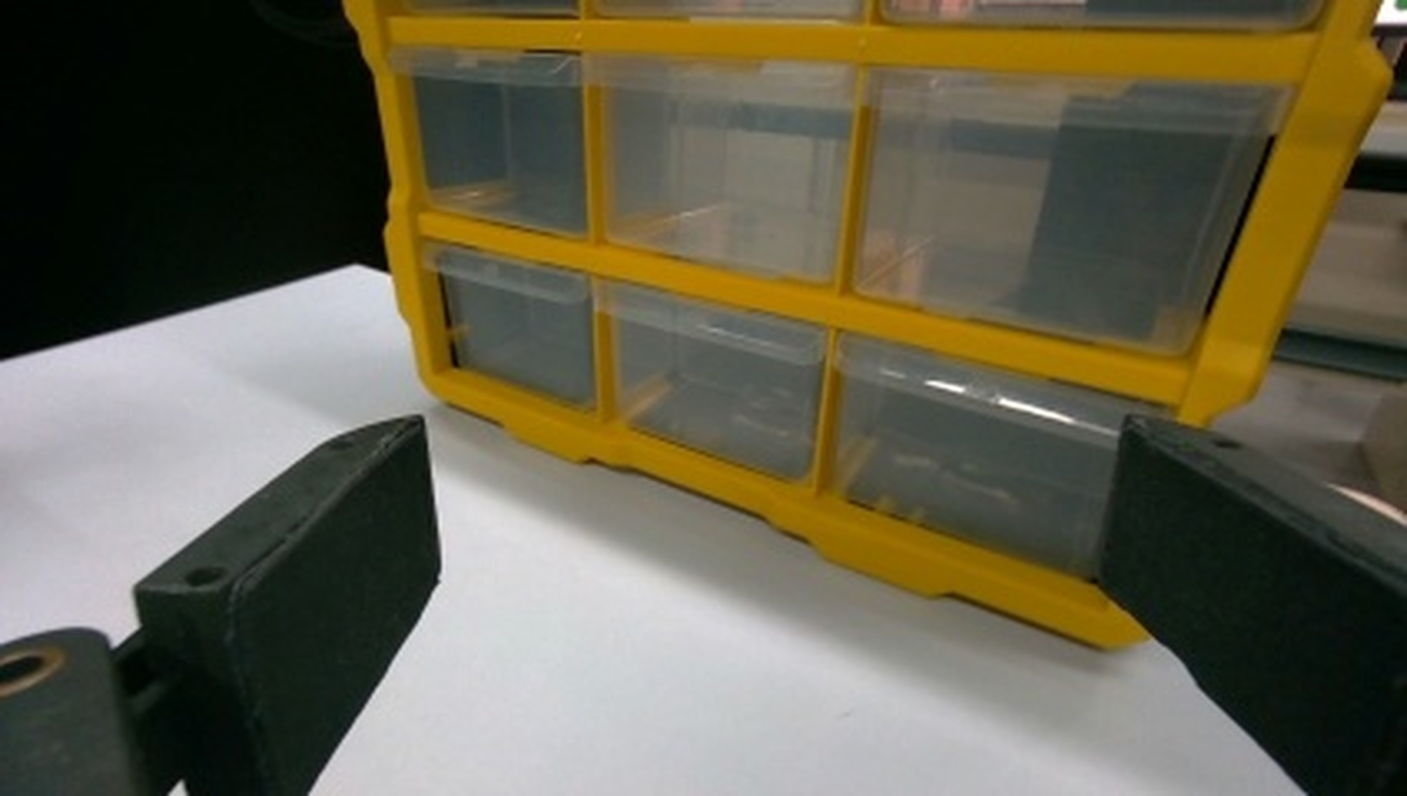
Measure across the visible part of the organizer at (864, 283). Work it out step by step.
Actual size ≈ 39.6 cm
Edges: (409, 323), (1279, 323)
Size in the image = 1279 - 409 = 870 px
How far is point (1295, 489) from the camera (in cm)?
7.3
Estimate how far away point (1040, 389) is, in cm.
24.9
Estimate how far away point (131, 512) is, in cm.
34.5
